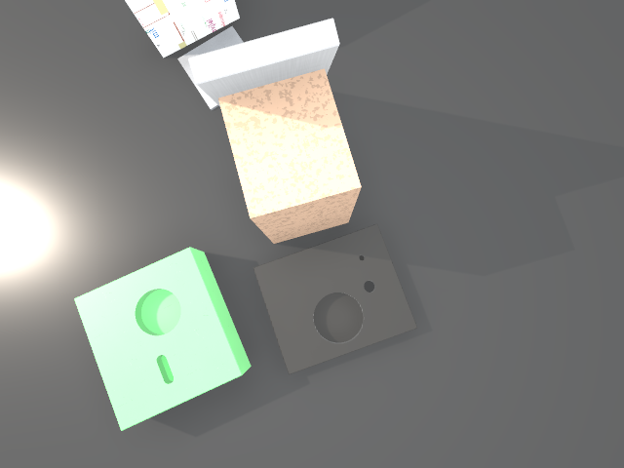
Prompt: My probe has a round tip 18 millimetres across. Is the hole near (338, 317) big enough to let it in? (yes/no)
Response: yes

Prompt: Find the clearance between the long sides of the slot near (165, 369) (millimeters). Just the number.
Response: 7

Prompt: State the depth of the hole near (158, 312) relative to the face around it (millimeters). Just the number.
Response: 10

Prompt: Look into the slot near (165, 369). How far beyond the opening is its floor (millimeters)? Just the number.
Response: 9

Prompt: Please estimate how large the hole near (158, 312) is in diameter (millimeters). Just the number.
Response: 33

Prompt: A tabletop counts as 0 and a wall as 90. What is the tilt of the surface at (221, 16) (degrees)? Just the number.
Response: 90

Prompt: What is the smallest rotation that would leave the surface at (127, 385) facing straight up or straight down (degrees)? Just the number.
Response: 0

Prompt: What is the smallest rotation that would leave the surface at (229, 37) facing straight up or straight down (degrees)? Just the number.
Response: 0

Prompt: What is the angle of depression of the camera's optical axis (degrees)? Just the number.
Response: 81

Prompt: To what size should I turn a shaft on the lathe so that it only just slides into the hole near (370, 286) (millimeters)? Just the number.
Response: 9

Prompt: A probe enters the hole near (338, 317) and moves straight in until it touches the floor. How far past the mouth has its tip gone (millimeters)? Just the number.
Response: 8

